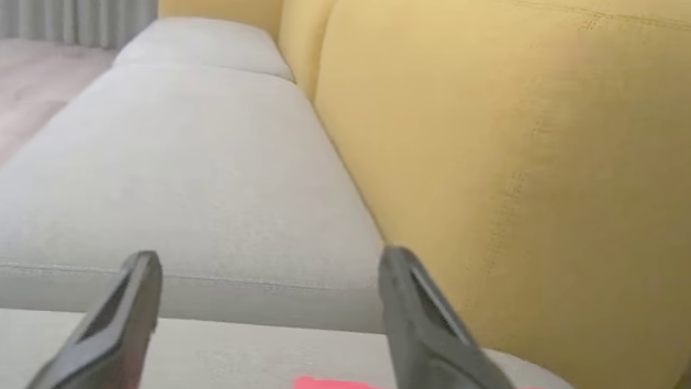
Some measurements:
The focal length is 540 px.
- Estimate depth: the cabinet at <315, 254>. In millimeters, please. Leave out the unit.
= cabinet not found
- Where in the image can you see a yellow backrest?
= <547, 146>
